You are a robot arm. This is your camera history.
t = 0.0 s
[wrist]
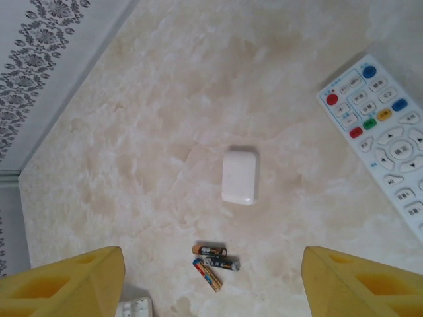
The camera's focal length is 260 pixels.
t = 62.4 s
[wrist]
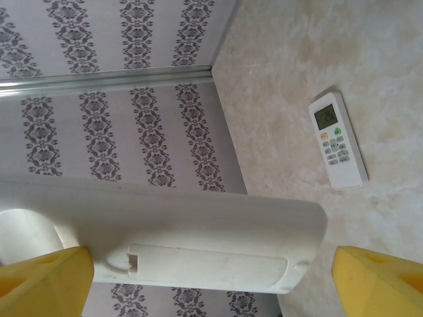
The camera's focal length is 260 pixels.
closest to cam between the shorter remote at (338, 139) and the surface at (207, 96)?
shorter remote at (338, 139)
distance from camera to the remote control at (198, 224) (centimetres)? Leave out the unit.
8.9
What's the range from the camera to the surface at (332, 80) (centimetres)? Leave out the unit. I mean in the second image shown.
35.8
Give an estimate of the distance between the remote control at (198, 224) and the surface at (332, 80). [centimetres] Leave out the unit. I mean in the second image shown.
34.6
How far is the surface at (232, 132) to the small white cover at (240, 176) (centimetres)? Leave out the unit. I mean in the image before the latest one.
5.0
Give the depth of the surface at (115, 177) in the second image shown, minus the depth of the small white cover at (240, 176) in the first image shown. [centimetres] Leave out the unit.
41.1
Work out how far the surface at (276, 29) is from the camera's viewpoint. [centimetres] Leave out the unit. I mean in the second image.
44.9
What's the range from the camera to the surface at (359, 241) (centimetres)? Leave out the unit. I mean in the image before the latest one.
20.3
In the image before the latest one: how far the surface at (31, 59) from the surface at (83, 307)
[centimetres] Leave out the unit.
53.8
